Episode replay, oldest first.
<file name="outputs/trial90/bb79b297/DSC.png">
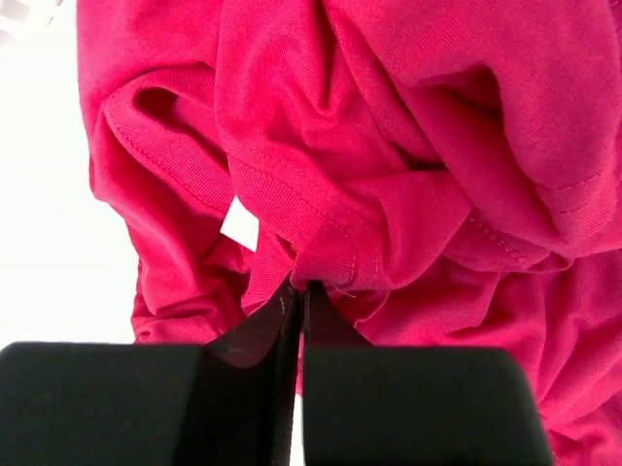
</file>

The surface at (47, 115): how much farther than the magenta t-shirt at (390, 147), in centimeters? 7.3 centimetres
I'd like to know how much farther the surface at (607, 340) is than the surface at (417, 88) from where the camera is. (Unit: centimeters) 3.8 centimetres
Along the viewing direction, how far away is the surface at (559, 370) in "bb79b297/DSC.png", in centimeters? 14.8 centimetres
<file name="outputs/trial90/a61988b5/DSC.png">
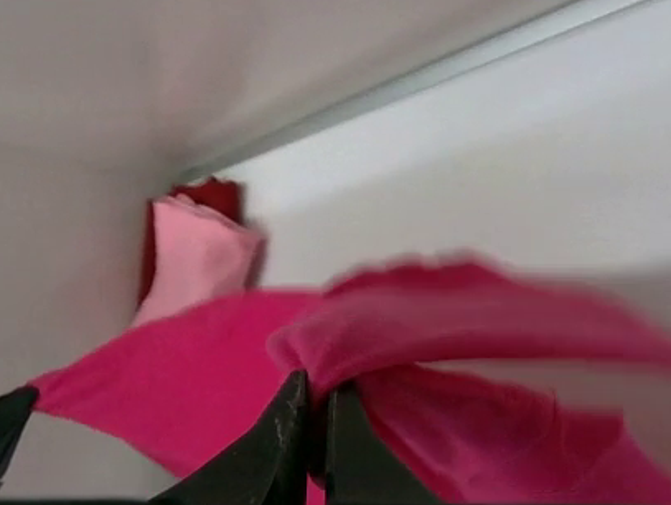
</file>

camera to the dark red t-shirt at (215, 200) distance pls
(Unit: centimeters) 84.0 centimetres
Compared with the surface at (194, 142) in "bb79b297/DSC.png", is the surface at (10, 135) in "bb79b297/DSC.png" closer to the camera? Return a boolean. false
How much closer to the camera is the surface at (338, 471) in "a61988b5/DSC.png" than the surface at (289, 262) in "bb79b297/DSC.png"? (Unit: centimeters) 5.6 centimetres
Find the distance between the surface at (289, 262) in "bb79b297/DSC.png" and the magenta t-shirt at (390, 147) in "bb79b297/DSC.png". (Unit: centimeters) 5.5 centimetres
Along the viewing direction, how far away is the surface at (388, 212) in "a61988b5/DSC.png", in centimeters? 66.3 centimetres
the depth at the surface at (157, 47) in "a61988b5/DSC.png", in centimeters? 59.4 centimetres
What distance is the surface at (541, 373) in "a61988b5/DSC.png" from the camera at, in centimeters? 51.6 centimetres
